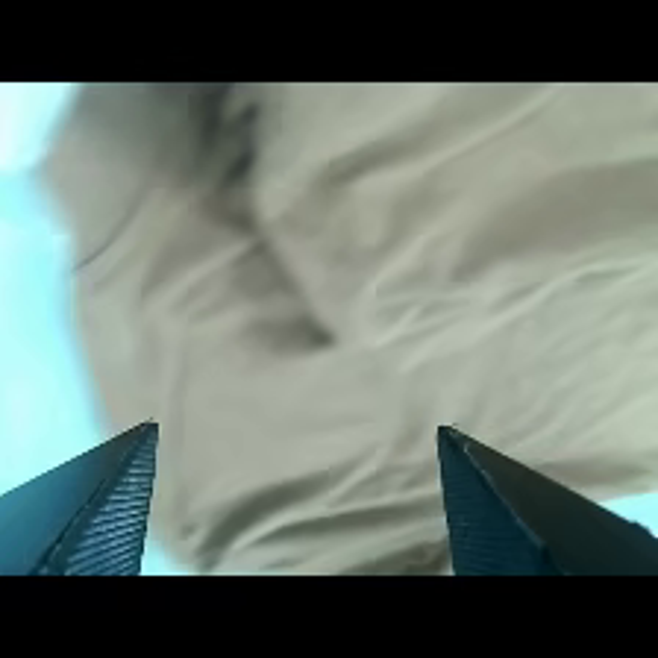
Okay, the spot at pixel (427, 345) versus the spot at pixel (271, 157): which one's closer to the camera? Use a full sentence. Of the spot at pixel (427, 345) and the spot at pixel (271, 157), the shallower in depth is the spot at pixel (271, 157).
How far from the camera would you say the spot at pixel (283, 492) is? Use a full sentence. The range from the camera to the spot at pixel (283, 492) is 0.303 m.
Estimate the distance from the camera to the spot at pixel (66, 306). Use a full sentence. The spot at pixel (66, 306) has a depth from the camera of 0.204 m.
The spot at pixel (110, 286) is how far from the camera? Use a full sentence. The distance from the camera to the spot at pixel (110, 286) comes out to 0.204 m.
